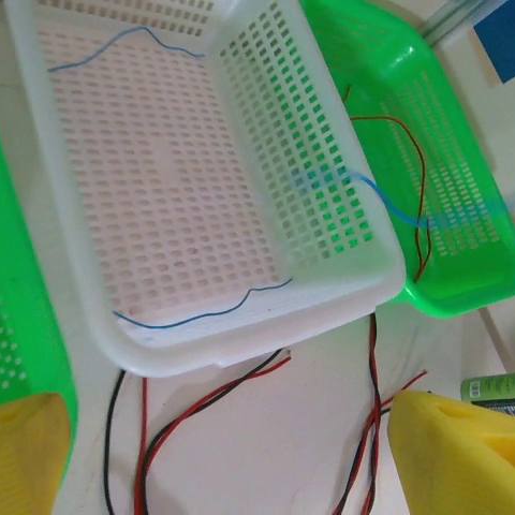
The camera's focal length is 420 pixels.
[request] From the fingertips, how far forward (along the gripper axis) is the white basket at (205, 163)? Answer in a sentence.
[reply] The along-axis distance from the fingertips to the white basket at (205, 163) works out to 0.328 m.
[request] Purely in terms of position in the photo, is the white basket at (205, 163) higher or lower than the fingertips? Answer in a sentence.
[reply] The white basket at (205, 163) is higher in the photo.
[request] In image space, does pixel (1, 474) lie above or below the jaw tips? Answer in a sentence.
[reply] In the picture, pixel (1, 474) is below the jaw tips.
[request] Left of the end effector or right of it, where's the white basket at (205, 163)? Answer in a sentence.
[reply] In this image, the white basket at (205, 163) sits on the gripper's left.
